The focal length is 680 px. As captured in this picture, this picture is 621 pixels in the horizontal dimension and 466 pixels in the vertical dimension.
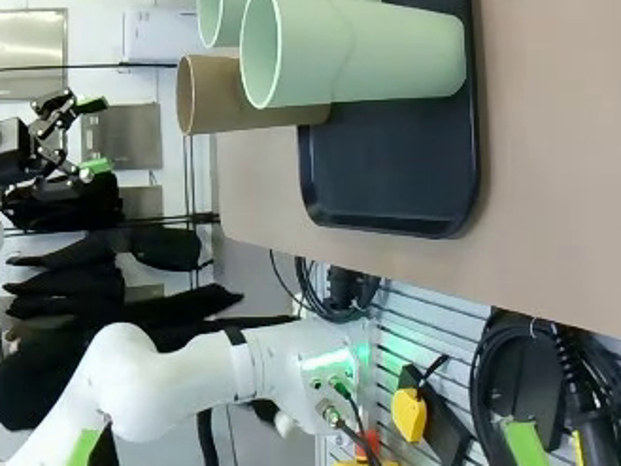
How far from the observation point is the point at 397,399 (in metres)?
0.871

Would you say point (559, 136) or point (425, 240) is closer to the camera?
point (559, 136)

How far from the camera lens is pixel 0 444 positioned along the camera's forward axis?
3.868 m

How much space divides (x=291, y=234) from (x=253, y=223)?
15.4cm

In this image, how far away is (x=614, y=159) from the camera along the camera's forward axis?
1.241ft

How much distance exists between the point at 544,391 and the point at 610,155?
1.084 ft

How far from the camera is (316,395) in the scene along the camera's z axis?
3.258 feet

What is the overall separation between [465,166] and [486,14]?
11.8cm

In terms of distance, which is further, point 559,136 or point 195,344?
point 195,344

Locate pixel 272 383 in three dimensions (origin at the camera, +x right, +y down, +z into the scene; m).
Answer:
(-0.055, 0.224, 0.997)

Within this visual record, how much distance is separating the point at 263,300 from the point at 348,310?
2655mm

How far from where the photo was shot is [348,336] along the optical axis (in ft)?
3.314

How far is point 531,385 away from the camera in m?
0.656

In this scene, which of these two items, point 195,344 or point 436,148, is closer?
point 436,148

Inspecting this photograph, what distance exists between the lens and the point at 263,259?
3.571 meters

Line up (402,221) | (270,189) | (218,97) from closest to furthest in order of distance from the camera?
1. (402,221)
2. (218,97)
3. (270,189)

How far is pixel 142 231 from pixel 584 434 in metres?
3.684

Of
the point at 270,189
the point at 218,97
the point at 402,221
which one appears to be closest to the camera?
the point at 402,221

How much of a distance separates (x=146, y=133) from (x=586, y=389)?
3927 millimetres

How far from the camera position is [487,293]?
1.650 ft

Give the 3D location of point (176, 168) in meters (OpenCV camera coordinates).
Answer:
(-0.851, -0.411, 4.284)

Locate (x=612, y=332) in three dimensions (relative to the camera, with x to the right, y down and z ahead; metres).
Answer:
(0.185, 0.060, 0.387)

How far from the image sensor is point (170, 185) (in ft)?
14.040
